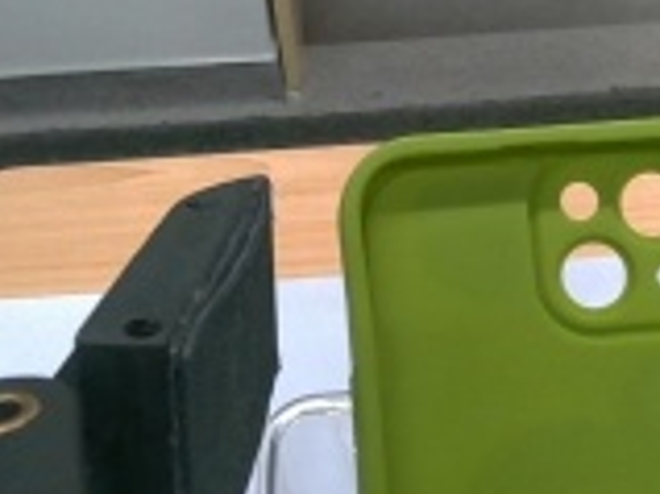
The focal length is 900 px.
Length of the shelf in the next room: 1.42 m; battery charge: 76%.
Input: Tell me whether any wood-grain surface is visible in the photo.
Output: Yes, there is.
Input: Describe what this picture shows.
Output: A black gripper part is at the left, next to a green phone case with camera cutouts and a clear rounded-edged object, with a white surface, a wood-grain surface and a grey ledge behind them.
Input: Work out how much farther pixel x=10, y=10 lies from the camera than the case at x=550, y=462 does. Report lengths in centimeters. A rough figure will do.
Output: Approximately 122 cm.
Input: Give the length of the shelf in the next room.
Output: The shelf in the next room is 1.42 m long.
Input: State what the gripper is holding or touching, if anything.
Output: Nothing that can be seen.
